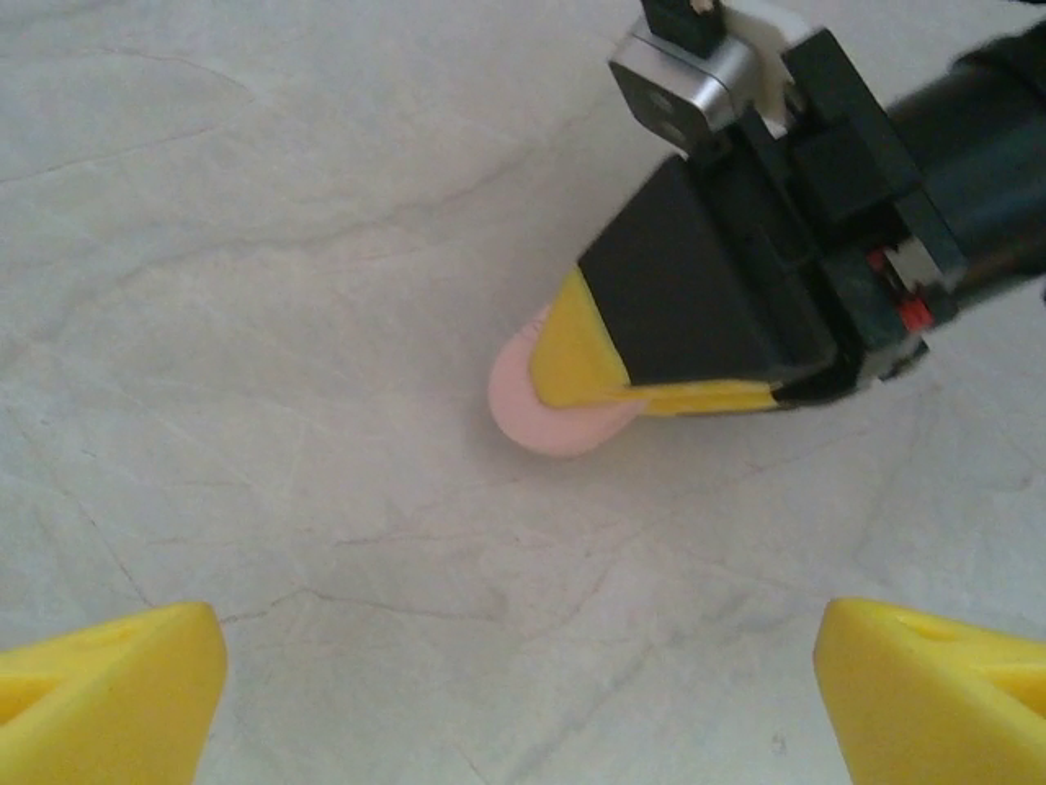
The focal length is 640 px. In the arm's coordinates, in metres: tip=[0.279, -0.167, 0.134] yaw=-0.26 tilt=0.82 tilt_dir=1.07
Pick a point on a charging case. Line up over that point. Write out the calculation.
Charging case: pixel (551, 430)
Where the gripper would land: (423, 628)
Offset right in the image ≈ 0.033 m
Offset up in the image ≈ 0.058 m
Image right, in the arm's axes = (cos(yaw), sin(yaw)) = (cos(-0.26), sin(-0.26)) = (0.966, -0.257)
Image up, in the arm's axes = (-sin(yaw), cos(yaw)) = (0.257, 0.966)
Move = offset right * image right + offset up * image up = 0.033 * (0.966, -0.257) + 0.058 * (0.257, 0.966) = (0.047, 0.048) m
New position = tip + move = (0.279, -0.167) + (0.047, 0.048) = (0.326, -0.119) m
Distance to move = sqrt(0.047^2 + 0.048^2) = 0.067 m
Lined up to begin with (within 0.02 m)? 0.067 >= 0.02, so no
